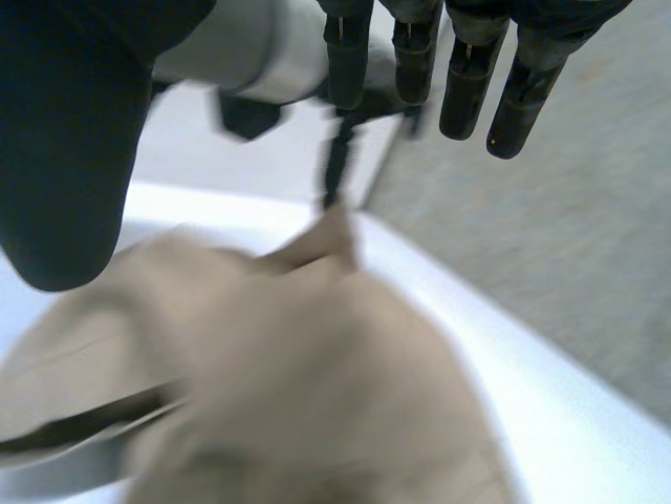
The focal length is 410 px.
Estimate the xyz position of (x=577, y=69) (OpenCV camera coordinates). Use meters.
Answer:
(0.397, -0.289, 0.661)

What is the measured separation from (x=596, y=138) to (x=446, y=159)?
10.45 inches

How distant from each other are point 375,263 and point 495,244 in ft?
0.73

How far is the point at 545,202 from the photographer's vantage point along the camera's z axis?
0.69 m

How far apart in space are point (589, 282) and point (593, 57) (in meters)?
0.35

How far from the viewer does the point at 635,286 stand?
599mm

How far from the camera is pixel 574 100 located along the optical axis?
663 mm

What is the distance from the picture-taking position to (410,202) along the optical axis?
35.04 inches

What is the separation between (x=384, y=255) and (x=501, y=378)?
307 mm

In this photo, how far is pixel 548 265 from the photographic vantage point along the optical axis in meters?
0.69

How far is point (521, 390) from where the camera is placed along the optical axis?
0.54 metres

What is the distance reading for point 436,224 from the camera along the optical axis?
843mm

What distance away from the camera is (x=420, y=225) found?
87.0 cm

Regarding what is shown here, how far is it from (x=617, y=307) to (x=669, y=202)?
165mm

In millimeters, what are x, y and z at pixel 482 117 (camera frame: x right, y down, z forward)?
(284, -247, 774)

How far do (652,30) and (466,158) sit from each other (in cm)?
32.2

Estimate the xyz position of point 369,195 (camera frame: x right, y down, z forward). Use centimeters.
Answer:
(8.9, -12.4, 97.2)

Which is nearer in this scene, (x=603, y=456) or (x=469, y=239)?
(x=603, y=456)

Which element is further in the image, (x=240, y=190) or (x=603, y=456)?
(x=240, y=190)

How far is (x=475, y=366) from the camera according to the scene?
54.8 cm
